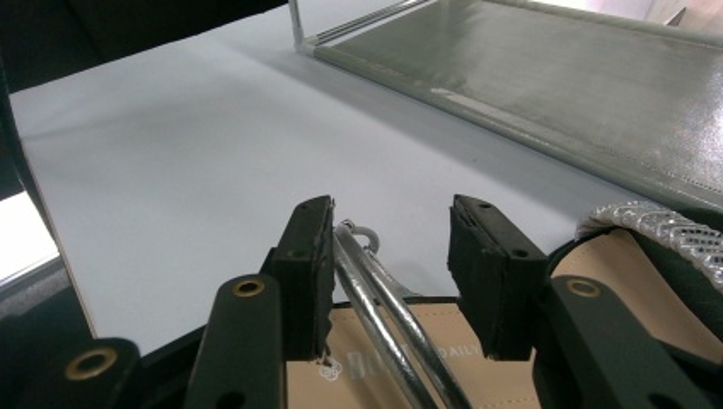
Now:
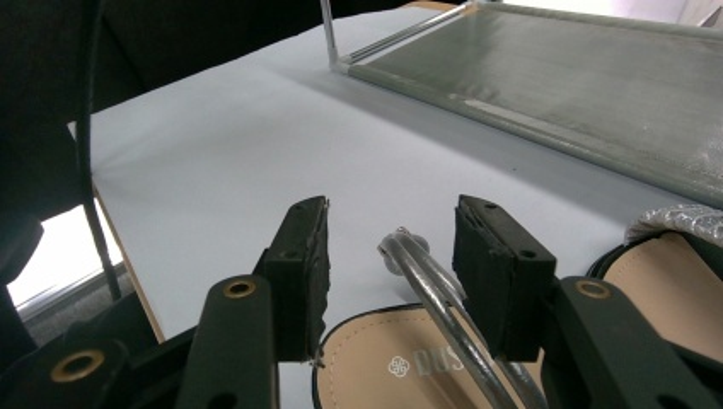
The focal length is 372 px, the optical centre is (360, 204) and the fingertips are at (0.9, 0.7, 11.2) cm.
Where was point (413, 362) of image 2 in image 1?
[346, 364]
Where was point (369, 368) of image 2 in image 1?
[299, 372]
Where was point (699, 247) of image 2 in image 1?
[644, 245]
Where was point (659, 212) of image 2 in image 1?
[608, 208]
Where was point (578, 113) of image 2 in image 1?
[541, 105]
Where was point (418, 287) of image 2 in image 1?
[348, 285]
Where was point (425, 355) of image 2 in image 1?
[358, 357]
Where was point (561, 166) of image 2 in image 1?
[521, 158]
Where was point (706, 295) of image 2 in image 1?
[647, 292]
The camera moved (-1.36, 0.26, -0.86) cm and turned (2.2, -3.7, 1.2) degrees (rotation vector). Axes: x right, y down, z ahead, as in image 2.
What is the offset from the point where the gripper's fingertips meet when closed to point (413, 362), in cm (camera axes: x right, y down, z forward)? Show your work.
In image 1: (346, 364)
Lens distortion: small
With the camera's turn undone = (346, 364) rotated by (-2.2, 3.7, -1.2) degrees = (374, 381)
Shift in x = 374 − 413 = -39 px
Pixels from centre = 374 − 360 = 14 px
Depth = (focal length × move right − pixels from centre × move ahead) / shift = (372 × (-1.36) − 14 × (-0.86)) / (-39) = (-505.92 − (-12.04)) / (-39) = -493.88 / (-39) = 12.7 cm
Right of the camera = (x − centre x) × depth / focal length = (413 − 360) × 12.7 / 372 = 1.8 cm
Down from the camera = (y − centre y) × depth / focal length = (362 − 204) × 12.7 / 372 = 5.4 cm
From the fingertips = (right, down, depth) − fingertips = (1.8, 5.4, 12.7) − (0.9, 0.7, 11.2) = (0.9, 4.7, 1.5) cm
Between the fingers? no
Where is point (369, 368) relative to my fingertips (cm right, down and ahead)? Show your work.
In image 1: (299, 372)
Lens distortion: small
With the camera's turn undone = (299, 372) rotated by (-2.2, 3.7, -1.2) degrees = (326, 389)
Shift in x = 326 − 369 = -43 px
Pixels from centre = 326 − 360 = -34 px
Depth = (focal length × move right − pixels from centre × move ahead) / shift = (372 × (-1.36) − (-34) × (-0.86)) / (-43) = (-505.92 − 29.24) / (-43) = -535.16 / (-43) = 12.4 cm
Right of the camera = (x − centre x) × depth / focal length = (369 − 360) × 12.4 / 372 = 0.3 cm
Down from the camera = (y − centre y) × depth / focal length = (368 − 204) × 12.4 / 372 = 5.5 cm
From the fingertips = (right, down, depth) − fingertips = (0.3, 5.5, 12.4) − (0.9, 0.7, 11.2) = (-0.6, 4.8, 1.2) cm
Between the fingers? no
